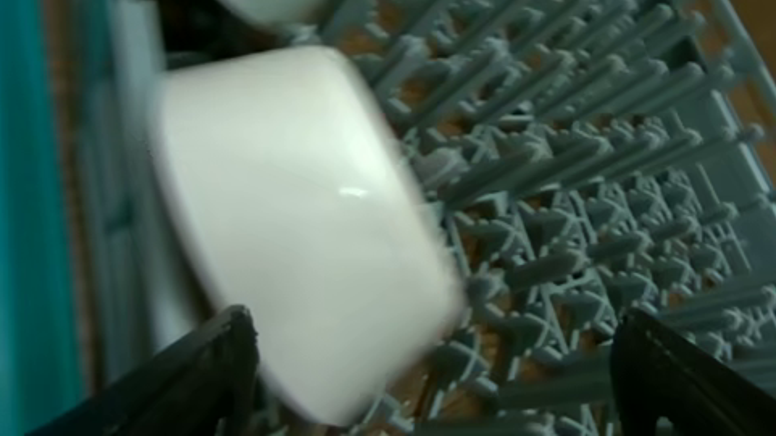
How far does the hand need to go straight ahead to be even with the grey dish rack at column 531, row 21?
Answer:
Approximately 35.3cm
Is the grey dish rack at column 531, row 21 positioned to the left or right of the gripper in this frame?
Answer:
Right
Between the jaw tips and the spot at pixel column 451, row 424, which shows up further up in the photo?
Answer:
The jaw tips
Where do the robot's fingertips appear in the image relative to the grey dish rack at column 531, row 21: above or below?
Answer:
Below
